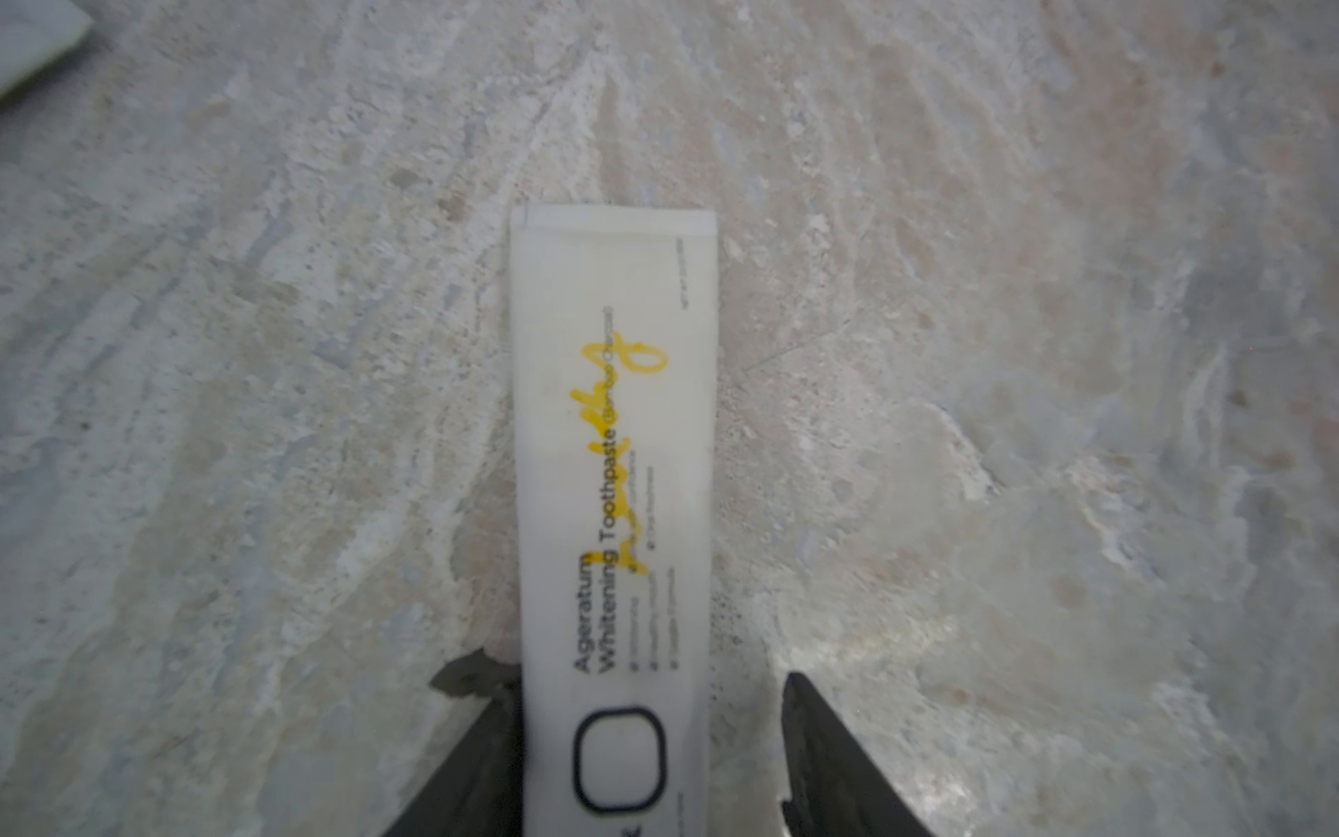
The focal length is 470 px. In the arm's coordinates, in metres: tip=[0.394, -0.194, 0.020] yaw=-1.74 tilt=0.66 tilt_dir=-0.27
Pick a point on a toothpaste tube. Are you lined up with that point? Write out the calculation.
Toothpaste tube: pixel (616, 448)
Spot straight below the gripper: (662, 686)
Offset right in the image ≈ -0.009 m
Offset up in the image ≈ 0.043 m
Image right, in the arm's axes = (cos(yaw), sin(yaw)) = (cos(-1.74), sin(-1.74)) = (-0.168, -0.986)
Image up, in the arm's axes = (-sin(yaw), cos(yaw)) = (0.986, -0.168)
Move = offset right × image right + offset up × image up = -0.009 × (-0.168, -0.986) + 0.043 × (0.986, -0.168) = (0.044, 0.002) m
New position = tip + move = (0.394, -0.194) + (0.044, 0.002) = (0.438, -0.192) m
Distance to move = √(0.044² + 0.002²) = 0.044 m
Lined up (within 0.02 m)? 0.044 ≥ 0.02, so no
